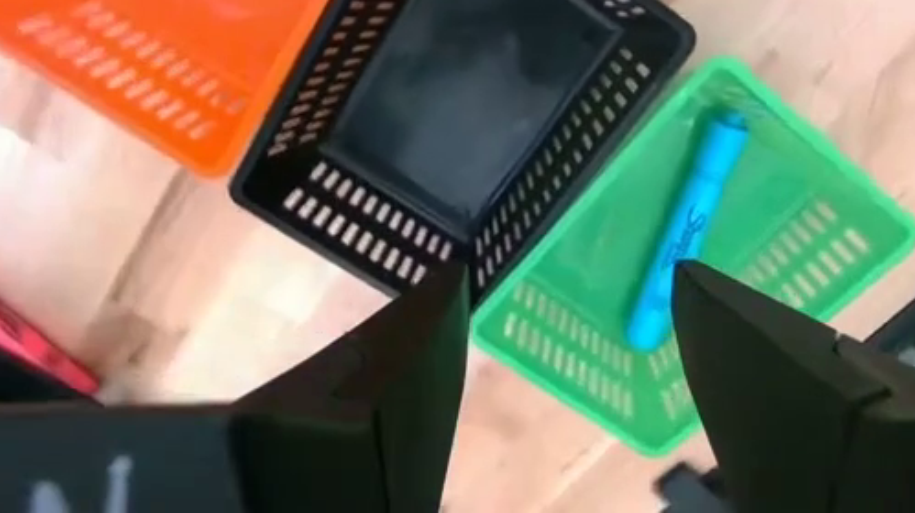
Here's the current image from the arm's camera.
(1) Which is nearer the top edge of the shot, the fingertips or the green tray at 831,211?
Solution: the green tray at 831,211
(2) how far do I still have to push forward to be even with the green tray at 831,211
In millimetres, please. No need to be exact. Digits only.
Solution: 145
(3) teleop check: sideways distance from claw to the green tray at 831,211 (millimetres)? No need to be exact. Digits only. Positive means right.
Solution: 125
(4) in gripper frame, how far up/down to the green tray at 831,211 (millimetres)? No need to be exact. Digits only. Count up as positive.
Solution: -43
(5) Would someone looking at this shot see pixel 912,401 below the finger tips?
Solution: yes
